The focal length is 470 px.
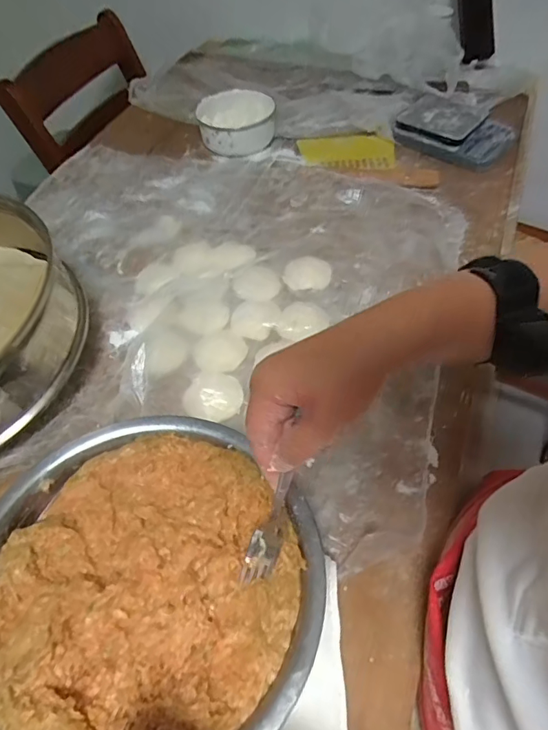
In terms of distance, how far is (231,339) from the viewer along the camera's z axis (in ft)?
1.941

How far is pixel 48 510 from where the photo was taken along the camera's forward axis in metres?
0.396

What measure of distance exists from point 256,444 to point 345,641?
0.224 metres

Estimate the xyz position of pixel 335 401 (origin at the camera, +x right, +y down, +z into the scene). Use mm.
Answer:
(35, 21, 267)

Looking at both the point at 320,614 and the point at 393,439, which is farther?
the point at 393,439

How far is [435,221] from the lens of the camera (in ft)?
2.276

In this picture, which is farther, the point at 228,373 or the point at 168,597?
the point at 228,373

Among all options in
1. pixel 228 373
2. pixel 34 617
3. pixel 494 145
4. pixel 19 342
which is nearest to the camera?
pixel 34 617

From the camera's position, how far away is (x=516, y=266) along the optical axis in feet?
1.055

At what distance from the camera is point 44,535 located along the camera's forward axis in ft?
1.205

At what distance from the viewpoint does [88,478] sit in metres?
0.405

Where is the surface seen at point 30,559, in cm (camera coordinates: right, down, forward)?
(-18.7, 15.0, 35.9)

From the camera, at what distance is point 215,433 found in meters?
0.420

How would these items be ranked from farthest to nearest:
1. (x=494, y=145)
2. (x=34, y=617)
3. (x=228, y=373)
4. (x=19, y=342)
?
(x=494, y=145), (x=228, y=373), (x=19, y=342), (x=34, y=617)

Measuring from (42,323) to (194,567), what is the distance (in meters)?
0.322

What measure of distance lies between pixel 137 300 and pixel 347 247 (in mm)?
312

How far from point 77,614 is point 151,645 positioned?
0.198 ft

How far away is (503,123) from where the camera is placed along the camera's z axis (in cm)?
82.1

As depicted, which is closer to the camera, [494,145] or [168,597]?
[168,597]

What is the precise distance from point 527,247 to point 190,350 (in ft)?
3.527

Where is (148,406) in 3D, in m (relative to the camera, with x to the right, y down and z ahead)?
(-0.135, 0.045, 0.502)

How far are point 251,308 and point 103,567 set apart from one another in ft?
1.167

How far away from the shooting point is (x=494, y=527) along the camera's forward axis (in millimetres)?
328
